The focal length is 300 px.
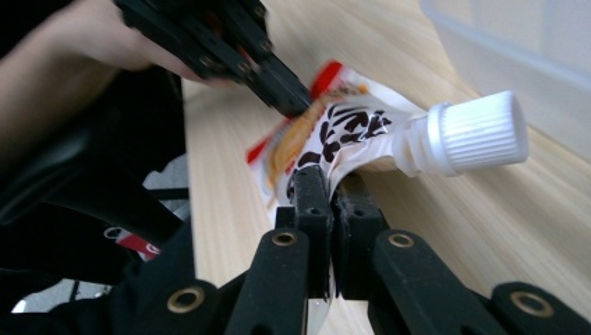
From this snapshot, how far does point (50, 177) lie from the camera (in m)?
0.303

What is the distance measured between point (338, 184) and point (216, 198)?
147 mm

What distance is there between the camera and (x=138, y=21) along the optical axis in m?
0.174

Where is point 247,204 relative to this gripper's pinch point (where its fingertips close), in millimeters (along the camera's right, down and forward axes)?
(-40, 18, 89)

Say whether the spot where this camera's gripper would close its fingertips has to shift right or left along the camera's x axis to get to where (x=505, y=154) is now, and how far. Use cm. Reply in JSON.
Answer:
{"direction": "right", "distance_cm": 4.4}

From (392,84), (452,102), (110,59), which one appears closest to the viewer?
(452,102)

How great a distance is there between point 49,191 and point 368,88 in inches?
13.63

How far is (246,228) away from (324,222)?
4.86 inches

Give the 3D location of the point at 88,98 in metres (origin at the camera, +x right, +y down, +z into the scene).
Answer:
(-0.196, -0.065, 0.285)

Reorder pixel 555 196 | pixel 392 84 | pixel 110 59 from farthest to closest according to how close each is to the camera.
pixel 110 59 → pixel 392 84 → pixel 555 196

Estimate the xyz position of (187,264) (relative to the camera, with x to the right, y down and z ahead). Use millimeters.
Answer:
(-94, 84, 263)

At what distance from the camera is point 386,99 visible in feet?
0.545

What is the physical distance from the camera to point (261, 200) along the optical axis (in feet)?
0.641

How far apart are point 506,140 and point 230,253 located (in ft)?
0.519

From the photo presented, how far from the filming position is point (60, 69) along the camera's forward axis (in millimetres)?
241

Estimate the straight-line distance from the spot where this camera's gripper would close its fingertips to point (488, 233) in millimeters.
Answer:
67

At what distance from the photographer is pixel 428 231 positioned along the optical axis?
0.127 metres

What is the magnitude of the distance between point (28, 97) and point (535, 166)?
353 millimetres

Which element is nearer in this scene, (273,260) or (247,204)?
(273,260)

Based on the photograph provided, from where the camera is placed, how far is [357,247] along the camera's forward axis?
74 mm

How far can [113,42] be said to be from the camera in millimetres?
204

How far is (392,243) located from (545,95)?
0.077 metres

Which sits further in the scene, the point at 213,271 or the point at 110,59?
the point at 110,59

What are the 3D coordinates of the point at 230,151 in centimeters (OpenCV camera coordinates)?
(-5.2, -1.3, 24.5)

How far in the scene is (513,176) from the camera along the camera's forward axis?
11.9cm

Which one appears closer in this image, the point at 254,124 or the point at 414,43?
the point at 414,43

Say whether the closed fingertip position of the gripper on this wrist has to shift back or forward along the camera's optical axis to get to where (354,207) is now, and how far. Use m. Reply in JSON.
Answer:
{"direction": "back", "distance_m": 0.033}
